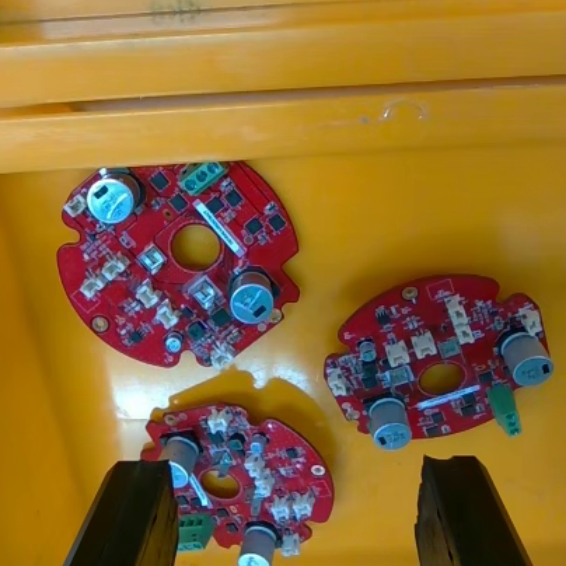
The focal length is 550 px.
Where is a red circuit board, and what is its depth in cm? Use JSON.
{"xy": [254, 224], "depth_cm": 21.4}
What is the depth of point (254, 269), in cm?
21.9
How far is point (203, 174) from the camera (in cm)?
19.5
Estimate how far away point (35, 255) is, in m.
0.23
